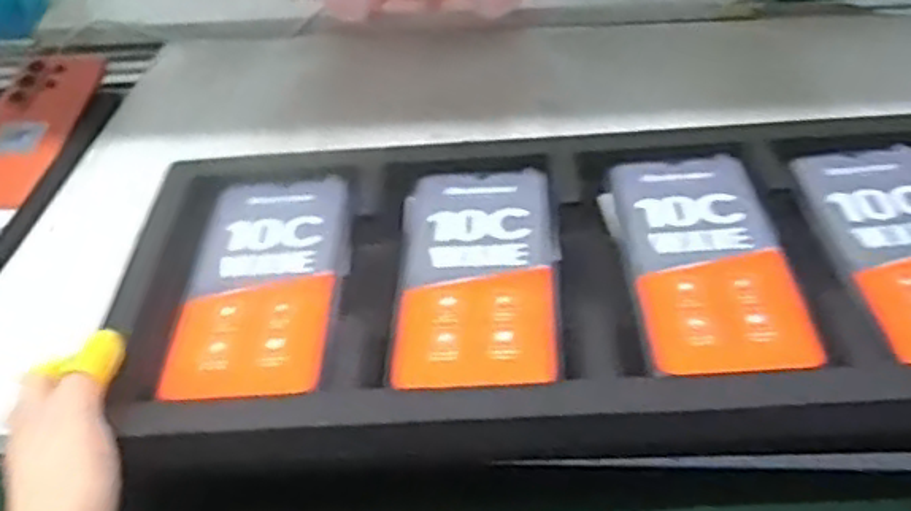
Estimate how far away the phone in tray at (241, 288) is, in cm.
47.9
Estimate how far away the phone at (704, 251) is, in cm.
46.5
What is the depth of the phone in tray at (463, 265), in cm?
47.0
